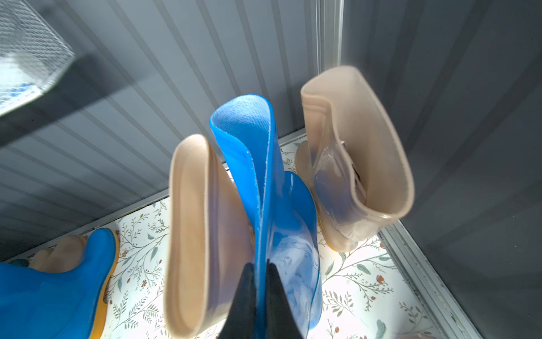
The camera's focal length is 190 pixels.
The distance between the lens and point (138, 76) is thirty-four centimetres.
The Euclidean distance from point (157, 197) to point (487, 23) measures sixty-six centimetres.
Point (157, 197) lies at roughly fifty-six centimetres from the camera.
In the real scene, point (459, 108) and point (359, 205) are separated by seventeen centimetres, point to point.
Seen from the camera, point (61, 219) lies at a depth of fifty-five centimetres.
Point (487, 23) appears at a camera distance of fifteen centimetres.
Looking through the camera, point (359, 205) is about thirteen centimetres away.
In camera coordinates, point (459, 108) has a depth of nineteen centimetres.
